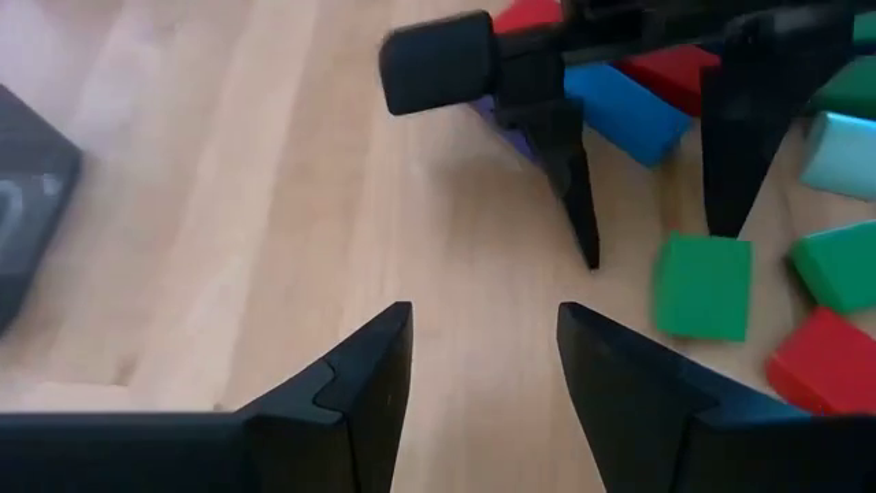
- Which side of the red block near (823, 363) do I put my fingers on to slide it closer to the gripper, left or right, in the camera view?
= right
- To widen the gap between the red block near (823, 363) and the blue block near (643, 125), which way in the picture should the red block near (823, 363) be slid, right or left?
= right
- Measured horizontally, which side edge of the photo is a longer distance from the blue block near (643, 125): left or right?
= left
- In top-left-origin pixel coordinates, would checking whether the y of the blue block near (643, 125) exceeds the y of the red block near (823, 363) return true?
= no
